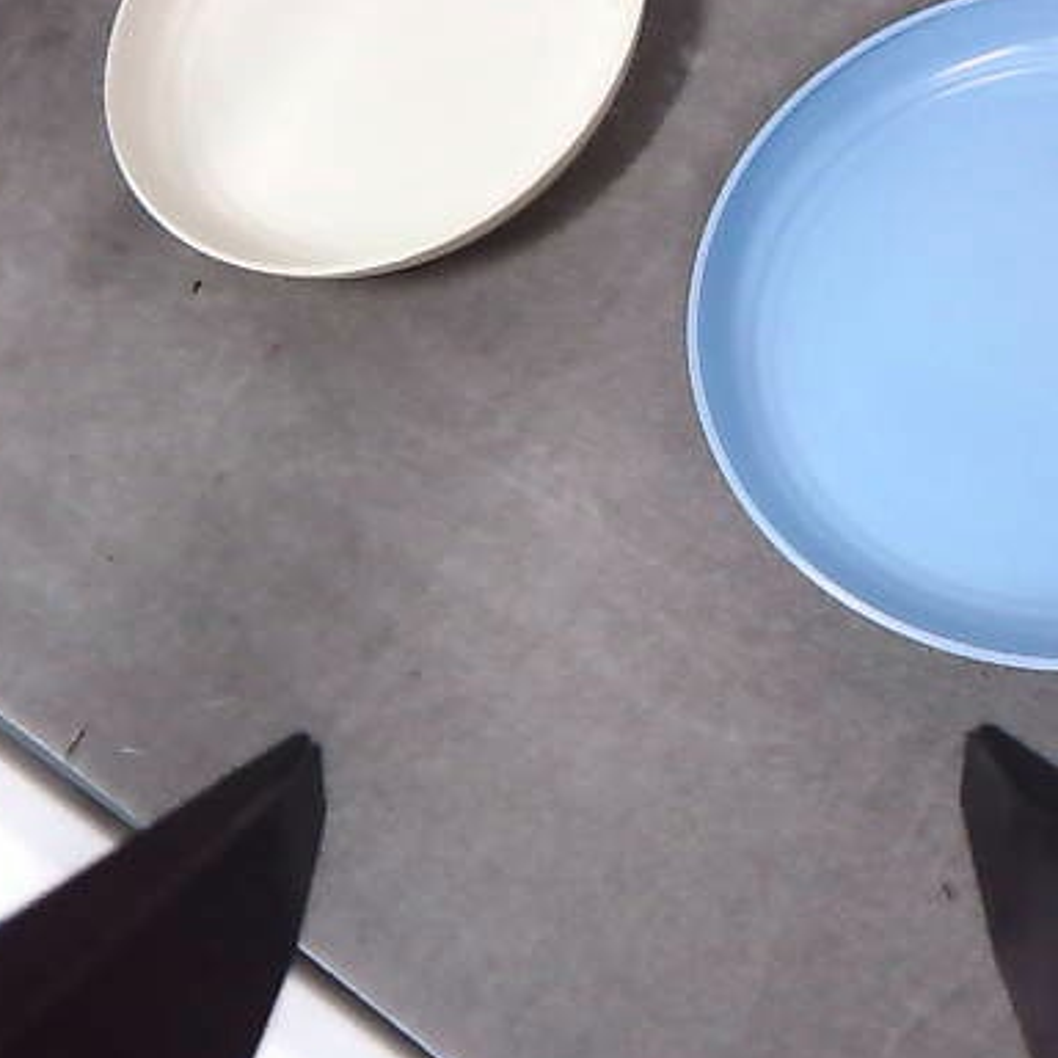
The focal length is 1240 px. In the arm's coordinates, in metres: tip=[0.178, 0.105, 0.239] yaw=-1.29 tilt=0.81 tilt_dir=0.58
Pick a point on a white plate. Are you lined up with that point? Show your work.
White plate: pixel (373, 34)
Going straight down, the gripper lands at: (891, 910)
Gap right in the picture: about -0.159 m
Gap up in the picture: about 0.296 m
Picture right, in the arm's axes = (cos(yaw), sin(yaw)) = (cos(-1.29), sin(-1.29)) = (0.277, -0.961)
Picture up, in the arm's axes = (-sin(yaw), cos(yaw)) = (0.961, 0.277)
Move = gap right * picture right + gap up * picture up = -0.159 * (0.277, -0.961) + 0.296 * (0.961, 0.277) = (0.240, 0.235) m
Target = tip + move = (0.178, 0.105) + (0.240, 0.235) = (0.418, 0.340) m
Length of the move = sqrt(0.240^2 + 0.235^2) = 0.336 m
Lined up (within 0.02 m)? 0.336 >= 0.02, so no
